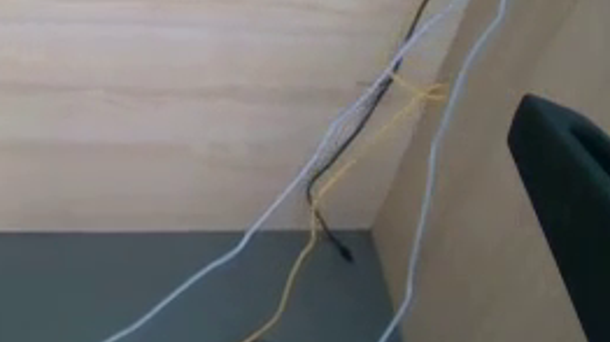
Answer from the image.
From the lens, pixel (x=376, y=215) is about 135.8 cm away.
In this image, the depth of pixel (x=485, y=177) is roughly 103.9 cm.
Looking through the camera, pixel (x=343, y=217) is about 134.9 cm away.
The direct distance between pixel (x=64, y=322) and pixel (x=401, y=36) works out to 63.7 cm.
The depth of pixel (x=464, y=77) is 107.8 cm.
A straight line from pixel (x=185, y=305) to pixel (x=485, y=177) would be 48.5 cm long.
